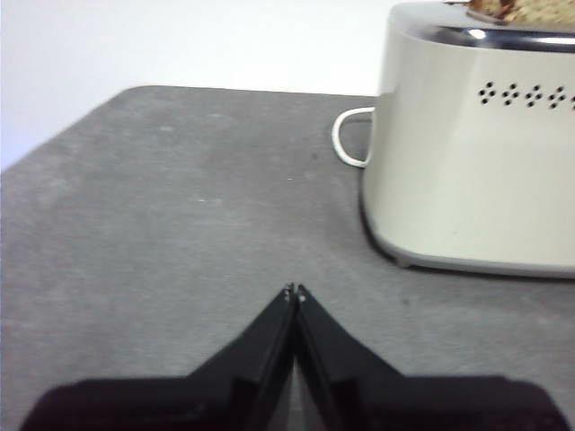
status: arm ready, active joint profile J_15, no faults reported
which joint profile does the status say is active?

the active joint profile is J_15.

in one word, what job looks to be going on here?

toasting

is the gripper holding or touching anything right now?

no, nothing

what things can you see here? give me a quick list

cream toaster, bread, white cord, grey countertop, black gripper

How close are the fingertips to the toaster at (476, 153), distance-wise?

19.8 centimeters

